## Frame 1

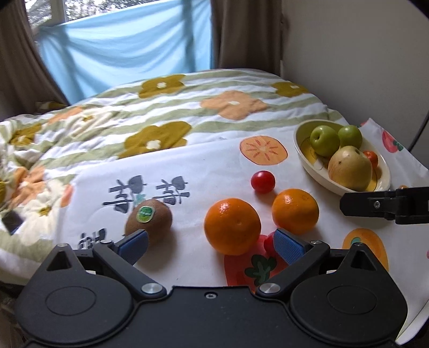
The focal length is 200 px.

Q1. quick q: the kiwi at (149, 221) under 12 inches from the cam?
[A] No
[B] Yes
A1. B

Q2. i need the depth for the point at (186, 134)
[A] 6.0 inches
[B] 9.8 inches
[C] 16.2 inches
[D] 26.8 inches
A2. D

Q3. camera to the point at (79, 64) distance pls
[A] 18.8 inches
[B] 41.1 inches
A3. B

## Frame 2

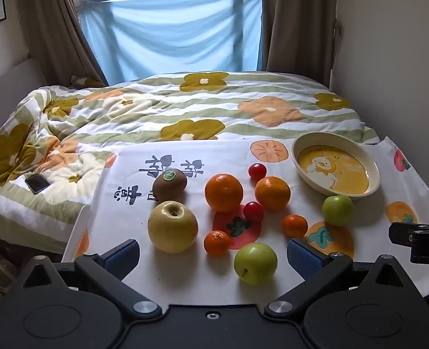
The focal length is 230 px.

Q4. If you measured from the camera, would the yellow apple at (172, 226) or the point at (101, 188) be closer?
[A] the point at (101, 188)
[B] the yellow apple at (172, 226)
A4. B

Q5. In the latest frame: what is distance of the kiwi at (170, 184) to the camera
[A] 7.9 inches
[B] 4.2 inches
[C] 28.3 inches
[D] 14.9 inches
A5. D

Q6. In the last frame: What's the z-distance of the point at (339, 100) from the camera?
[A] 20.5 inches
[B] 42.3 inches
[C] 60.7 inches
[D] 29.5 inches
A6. B

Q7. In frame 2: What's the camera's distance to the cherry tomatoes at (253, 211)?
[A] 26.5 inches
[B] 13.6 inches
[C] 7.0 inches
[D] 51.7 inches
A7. B

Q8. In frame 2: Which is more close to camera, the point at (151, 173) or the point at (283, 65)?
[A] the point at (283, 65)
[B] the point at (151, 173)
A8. B

